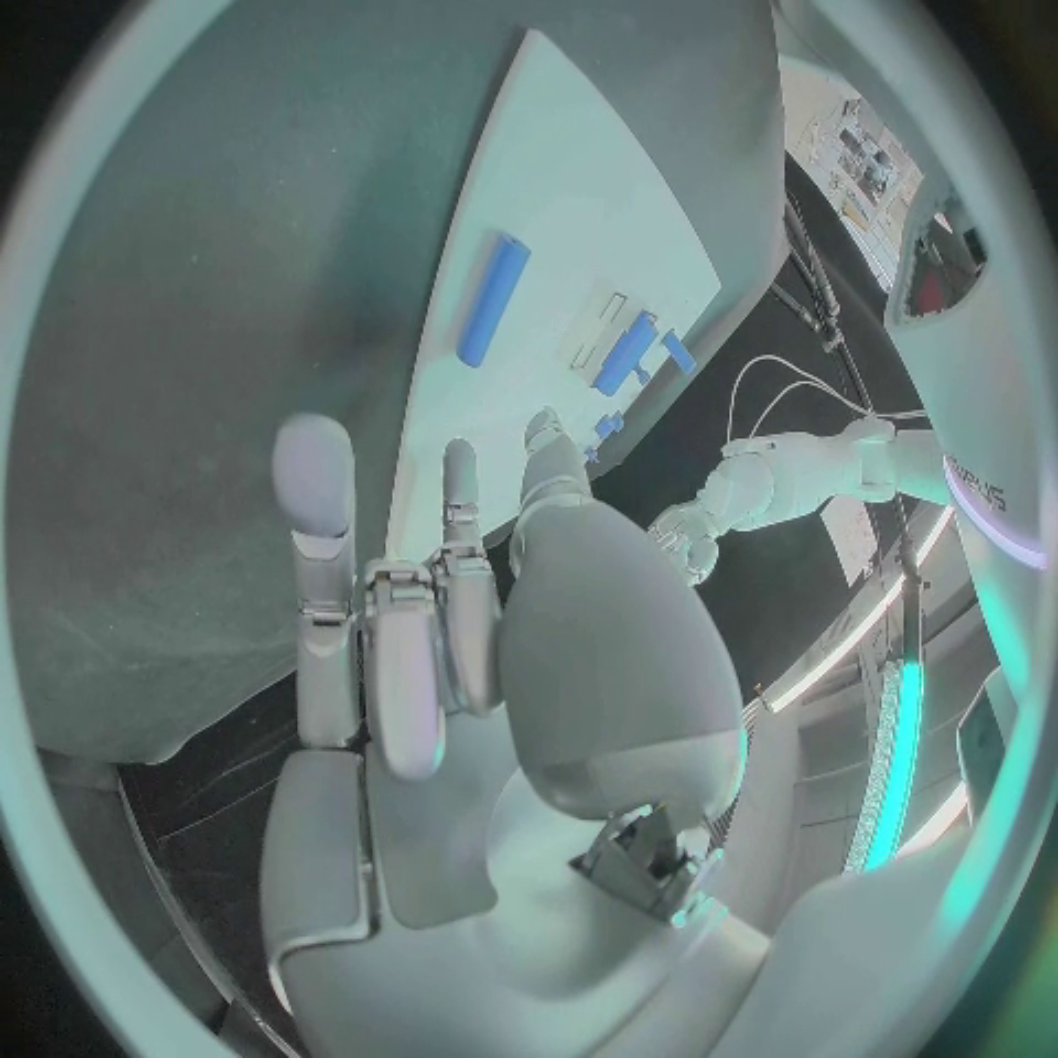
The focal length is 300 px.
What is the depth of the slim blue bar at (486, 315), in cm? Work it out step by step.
True span ≈ 4.9 cm
Opposite edges: (468, 364), (516, 238)
Span in the image = √((516 − 468)² + (364 − 238)²) = 135 px
Distance = focal length × true span ÷ span in the image = 300 × 4.9 ÷ 135 = 10.9 cm
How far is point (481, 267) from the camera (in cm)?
10.9
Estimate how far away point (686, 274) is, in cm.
21.6
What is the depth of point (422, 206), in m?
0.077
